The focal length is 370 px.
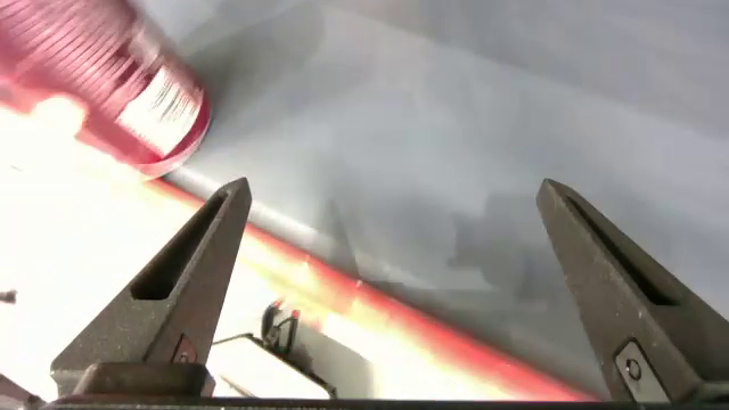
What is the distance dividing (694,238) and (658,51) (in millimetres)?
106

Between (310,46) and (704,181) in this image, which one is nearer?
(704,181)

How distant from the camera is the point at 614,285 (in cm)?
8.6

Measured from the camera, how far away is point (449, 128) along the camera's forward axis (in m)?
0.202

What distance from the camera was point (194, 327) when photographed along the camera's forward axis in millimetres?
86

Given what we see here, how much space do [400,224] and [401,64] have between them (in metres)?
0.097

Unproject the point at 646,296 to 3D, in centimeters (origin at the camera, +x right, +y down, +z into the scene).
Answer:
(6.2, 2.0, 8.5)

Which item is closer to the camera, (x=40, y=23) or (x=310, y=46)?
(x=40, y=23)

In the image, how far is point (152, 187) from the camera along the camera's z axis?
0.201m

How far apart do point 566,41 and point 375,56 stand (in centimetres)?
10.9

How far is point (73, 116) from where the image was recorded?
0.474ft

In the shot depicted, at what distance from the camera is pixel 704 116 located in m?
0.194

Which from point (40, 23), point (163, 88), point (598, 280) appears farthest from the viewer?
point (163, 88)

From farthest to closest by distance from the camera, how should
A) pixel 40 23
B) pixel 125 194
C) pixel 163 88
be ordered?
pixel 125 194 → pixel 163 88 → pixel 40 23

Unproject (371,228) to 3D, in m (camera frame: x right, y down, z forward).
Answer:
(0.002, 0.011, 0.185)

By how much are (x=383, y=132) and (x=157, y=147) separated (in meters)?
0.113

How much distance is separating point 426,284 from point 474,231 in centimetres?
3.5

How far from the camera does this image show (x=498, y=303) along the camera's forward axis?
168 millimetres

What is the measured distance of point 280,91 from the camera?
0.714ft

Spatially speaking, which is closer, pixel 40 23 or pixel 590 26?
pixel 40 23

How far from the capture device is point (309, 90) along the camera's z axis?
21.6 cm

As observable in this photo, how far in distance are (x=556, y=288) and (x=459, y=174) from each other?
69 mm

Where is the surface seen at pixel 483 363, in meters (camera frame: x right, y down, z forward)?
(0.049, 0.067, 0.161)
